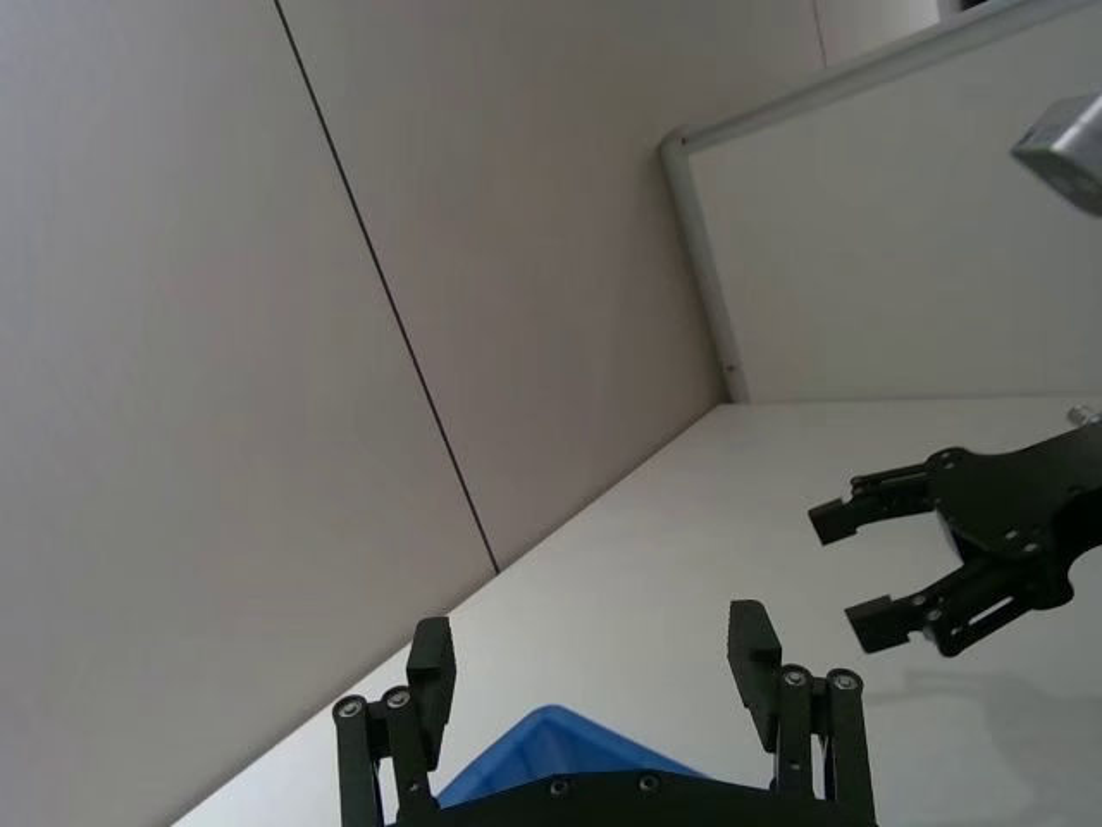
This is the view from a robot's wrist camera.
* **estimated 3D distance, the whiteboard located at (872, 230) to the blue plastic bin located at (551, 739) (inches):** 23.6
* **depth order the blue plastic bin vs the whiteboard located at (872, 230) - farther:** whiteboard
